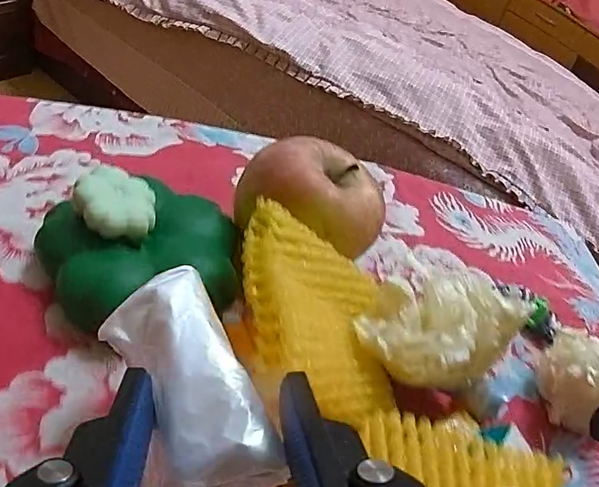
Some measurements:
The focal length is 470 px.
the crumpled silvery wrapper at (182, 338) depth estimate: 4.6in
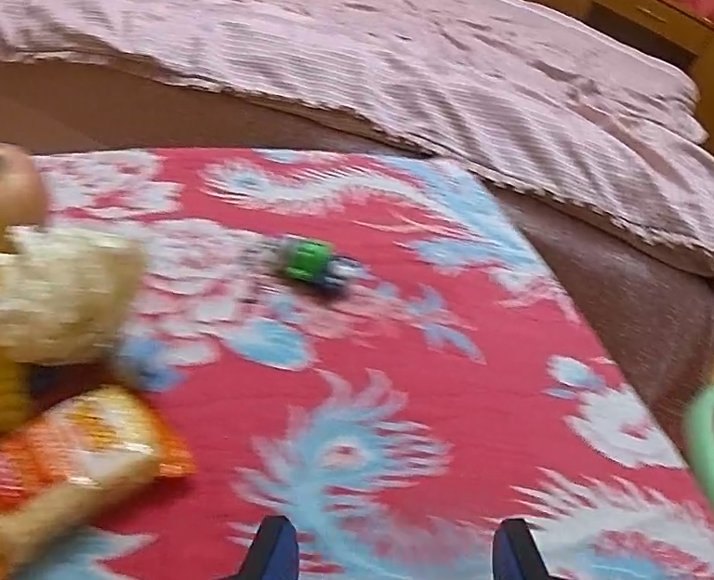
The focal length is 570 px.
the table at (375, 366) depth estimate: 10.2in
